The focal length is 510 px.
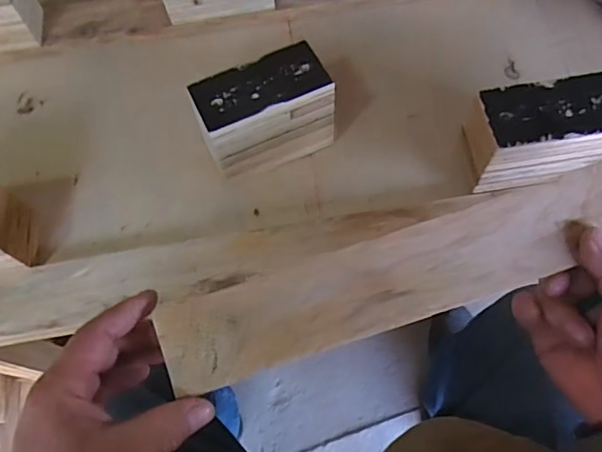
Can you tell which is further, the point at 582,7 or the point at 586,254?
the point at 582,7

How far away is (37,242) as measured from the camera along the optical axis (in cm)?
48.0

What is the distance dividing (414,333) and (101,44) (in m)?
0.761

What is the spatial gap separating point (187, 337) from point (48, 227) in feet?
0.812

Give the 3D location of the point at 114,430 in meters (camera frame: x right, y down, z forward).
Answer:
(-0.105, 0.115, 0.283)

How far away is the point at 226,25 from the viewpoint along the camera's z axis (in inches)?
22.33

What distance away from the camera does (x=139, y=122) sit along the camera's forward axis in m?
0.537

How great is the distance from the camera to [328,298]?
328 mm

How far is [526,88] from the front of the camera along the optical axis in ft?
1.429

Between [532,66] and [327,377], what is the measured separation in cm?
68.8

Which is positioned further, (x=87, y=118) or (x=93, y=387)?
(x=87, y=118)

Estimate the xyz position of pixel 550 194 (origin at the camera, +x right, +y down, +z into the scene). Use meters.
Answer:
(0.167, -0.021, 0.345)

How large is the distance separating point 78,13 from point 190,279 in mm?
364

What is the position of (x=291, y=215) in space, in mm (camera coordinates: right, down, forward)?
(-9, -10, 487)

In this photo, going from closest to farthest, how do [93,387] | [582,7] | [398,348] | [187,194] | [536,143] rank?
[93,387] → [536,143] → [187,194] → [582,7] → [398,348]

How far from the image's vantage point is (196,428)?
304 millimetres

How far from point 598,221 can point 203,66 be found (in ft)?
1.340

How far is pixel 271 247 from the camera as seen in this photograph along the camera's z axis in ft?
1.505

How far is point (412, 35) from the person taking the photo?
0.563 m

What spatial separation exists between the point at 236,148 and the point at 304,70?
91 millimetres

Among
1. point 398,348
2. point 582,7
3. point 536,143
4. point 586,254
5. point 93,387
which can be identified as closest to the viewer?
point 93,387

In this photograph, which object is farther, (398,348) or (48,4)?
(398,348)

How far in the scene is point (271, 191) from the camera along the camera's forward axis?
1.652 feet
